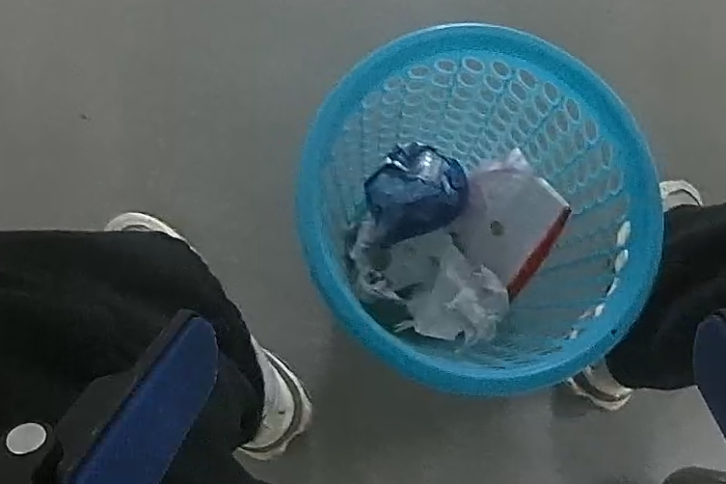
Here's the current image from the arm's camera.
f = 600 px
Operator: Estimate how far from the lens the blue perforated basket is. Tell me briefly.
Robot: Approximately 510 millimetres.
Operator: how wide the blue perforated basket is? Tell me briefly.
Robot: Best guess: 268 millimetres.
